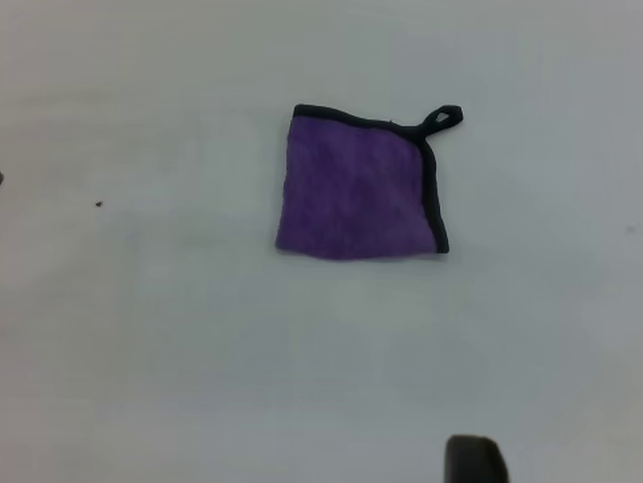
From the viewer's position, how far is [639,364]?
0.501 metres

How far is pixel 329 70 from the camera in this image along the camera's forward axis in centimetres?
63.8

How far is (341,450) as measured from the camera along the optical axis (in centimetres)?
47.4

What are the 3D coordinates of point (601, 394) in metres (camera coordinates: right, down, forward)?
(0.171, 0.094, 0.490)

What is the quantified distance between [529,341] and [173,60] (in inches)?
13.81

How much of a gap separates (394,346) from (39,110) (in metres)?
0.326

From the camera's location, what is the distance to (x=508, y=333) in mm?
513

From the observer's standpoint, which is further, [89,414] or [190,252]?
[190,252]

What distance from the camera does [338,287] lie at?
1.752 feet

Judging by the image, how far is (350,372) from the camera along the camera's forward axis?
1.643 ft

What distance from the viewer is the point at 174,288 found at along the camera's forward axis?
53.6 cm

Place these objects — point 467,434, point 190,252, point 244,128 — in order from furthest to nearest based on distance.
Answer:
1. point 244,128
2. point 190,252
3. point 467,434

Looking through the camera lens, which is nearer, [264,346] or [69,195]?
[264,346]

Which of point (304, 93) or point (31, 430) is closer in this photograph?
point (31, 430)

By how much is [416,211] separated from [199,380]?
0.608 ft

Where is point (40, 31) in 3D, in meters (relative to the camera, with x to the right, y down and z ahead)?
(-0.225, -0.168, 0.665)

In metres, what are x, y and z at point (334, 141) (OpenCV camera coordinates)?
(0.010, -0.072, 0.580)

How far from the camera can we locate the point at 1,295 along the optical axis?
0.535 metres

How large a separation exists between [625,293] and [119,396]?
1.081 feet

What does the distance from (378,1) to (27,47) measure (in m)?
0.284

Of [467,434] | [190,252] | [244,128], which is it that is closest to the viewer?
[467,434]

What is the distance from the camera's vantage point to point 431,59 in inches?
25.31

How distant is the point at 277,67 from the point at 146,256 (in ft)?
0.632
